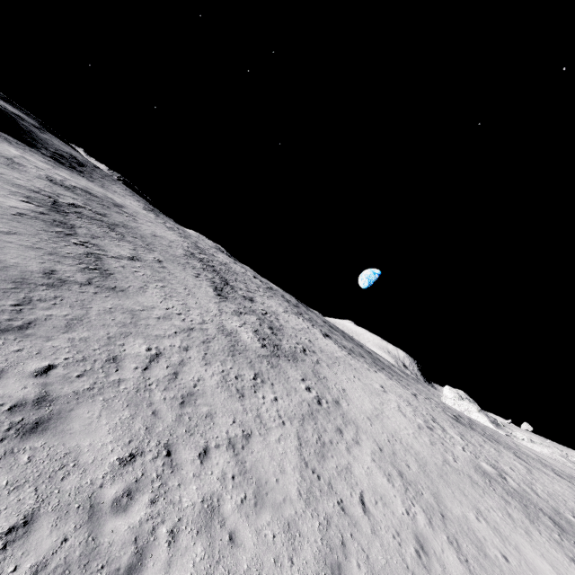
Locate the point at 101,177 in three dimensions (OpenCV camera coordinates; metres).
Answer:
(-48.55, -28.66, 74.88)

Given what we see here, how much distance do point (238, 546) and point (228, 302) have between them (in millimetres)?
20640

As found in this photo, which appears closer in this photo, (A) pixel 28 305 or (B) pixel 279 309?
(A) pixel 28 305

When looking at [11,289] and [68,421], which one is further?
[11,289]

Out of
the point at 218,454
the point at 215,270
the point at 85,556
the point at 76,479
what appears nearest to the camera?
the point at 85,556

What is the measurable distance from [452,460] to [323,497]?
39.4 ft

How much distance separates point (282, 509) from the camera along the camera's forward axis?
8133mm

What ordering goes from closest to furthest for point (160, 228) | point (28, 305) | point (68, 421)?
point (68, 421) < point (28, 305) < point (160, 228)

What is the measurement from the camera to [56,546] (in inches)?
201

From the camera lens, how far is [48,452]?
642cm

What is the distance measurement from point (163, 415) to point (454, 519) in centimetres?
1204

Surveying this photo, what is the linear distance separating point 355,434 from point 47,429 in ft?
41.0

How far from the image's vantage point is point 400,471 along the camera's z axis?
1310cm

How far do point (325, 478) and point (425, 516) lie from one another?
4331mm

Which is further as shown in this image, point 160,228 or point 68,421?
point 160,228

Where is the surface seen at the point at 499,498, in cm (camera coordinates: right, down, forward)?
(1110, 1101, 1502)

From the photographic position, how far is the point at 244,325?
22.1m

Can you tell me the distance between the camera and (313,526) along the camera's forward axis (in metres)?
8.12

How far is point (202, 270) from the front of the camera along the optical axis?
3341 cm

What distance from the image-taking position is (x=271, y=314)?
32.9 metres

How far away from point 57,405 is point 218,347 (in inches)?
338

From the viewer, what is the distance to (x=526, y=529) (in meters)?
13.1

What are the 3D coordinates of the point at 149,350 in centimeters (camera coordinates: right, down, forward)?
(-574, 264, 1196)
